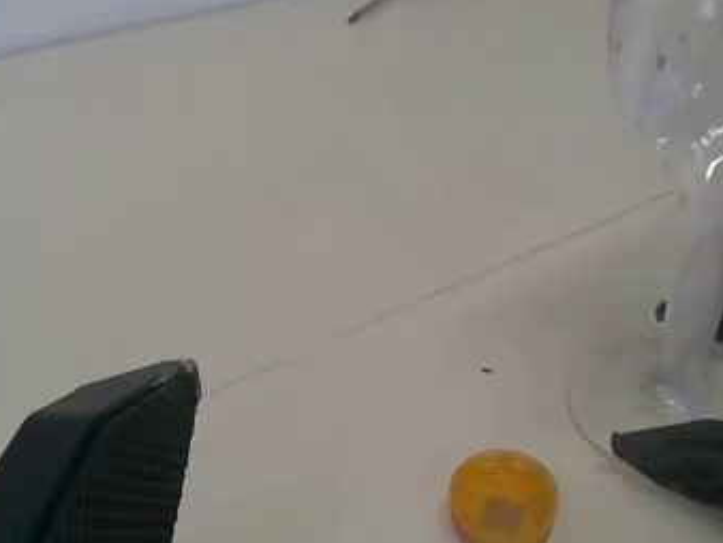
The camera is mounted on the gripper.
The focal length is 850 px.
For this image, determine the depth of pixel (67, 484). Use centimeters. Roughly 7 cm.
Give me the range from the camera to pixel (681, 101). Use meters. Roughly 0.20 m.
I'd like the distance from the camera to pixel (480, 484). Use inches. Roughly 9 in.
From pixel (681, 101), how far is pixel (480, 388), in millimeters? Roughly 113 mm.
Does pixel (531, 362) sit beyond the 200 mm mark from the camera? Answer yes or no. Yes.
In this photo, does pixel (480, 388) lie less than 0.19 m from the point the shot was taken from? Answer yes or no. No.
